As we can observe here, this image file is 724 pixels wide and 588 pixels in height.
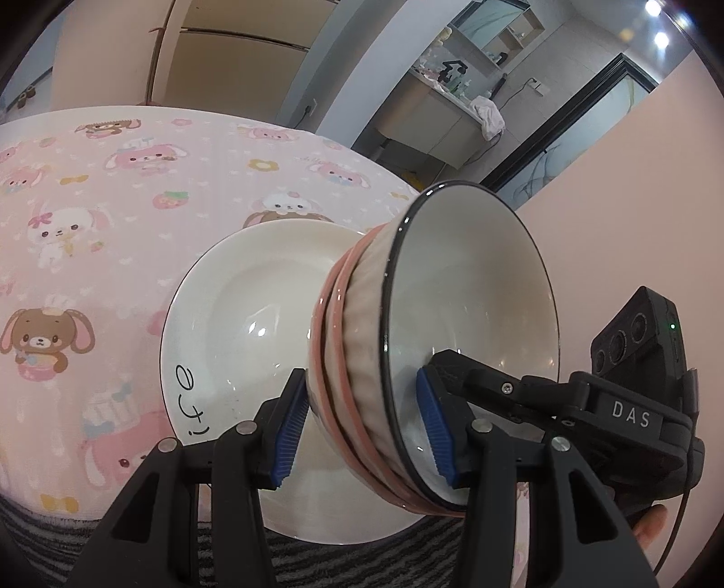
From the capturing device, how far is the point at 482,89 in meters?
1.46

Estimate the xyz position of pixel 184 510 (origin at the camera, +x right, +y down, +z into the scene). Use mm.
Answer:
(-45, 53, 45)

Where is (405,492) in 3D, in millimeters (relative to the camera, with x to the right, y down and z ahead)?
(13, 56, 67)

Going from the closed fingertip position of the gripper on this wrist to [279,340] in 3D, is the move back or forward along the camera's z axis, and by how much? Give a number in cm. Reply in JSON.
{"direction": "forward", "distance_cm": 4.4}

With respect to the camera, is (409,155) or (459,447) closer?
(459,447)

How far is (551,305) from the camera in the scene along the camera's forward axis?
0.12 metres

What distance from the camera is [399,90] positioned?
1135 mm

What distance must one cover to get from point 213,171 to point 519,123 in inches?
81.89

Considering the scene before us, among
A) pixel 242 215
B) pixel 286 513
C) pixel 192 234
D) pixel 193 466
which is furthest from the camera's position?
pixel 242 215

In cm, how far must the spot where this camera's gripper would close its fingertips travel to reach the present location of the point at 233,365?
7.3

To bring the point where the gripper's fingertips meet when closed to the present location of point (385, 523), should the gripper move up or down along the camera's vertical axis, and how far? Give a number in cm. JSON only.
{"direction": "down", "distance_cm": 8.4}

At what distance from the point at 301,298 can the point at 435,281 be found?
0.11 m

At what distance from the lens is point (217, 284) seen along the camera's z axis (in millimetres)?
143

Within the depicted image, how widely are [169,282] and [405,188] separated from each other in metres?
0.36

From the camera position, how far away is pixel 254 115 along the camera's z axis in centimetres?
93.0

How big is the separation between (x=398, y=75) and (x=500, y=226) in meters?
1.36

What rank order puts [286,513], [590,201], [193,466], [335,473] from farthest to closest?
[590,201]
[335,473]
[286,513]
[193,466]

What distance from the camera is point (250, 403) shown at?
0.14m

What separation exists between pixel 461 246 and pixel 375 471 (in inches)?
3.82

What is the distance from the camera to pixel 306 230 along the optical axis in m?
0.19

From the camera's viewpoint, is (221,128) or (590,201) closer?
(221,128)

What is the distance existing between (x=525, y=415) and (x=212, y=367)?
15.2 centimetres

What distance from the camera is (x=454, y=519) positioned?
0.15 meters

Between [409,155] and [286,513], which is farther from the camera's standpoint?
[409,155]

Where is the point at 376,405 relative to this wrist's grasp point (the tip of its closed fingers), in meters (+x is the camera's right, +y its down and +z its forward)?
(0.004, -0.009, -0.064)

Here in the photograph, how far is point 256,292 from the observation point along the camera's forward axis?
0.562 ft

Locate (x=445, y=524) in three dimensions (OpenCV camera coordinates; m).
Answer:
(0.060, 0.156, 0.141)
